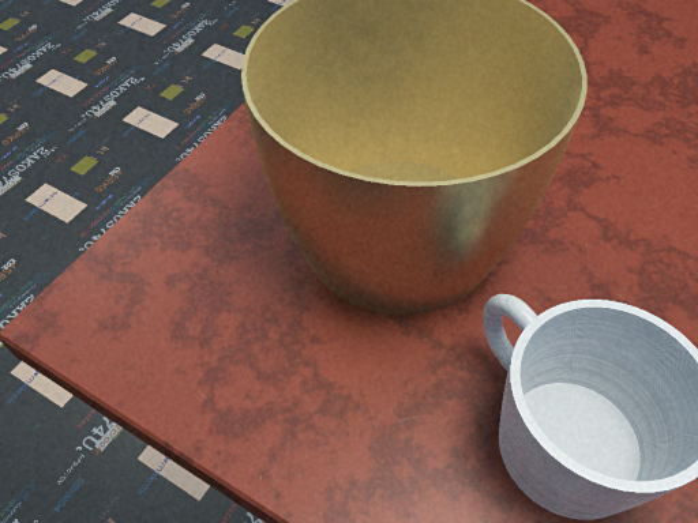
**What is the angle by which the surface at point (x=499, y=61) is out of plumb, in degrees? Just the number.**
5

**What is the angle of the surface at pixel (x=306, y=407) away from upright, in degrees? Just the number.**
90

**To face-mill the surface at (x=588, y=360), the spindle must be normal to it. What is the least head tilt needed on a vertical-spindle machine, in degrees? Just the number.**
83

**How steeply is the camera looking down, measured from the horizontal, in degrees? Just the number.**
53

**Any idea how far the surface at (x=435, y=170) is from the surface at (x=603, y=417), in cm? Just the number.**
19

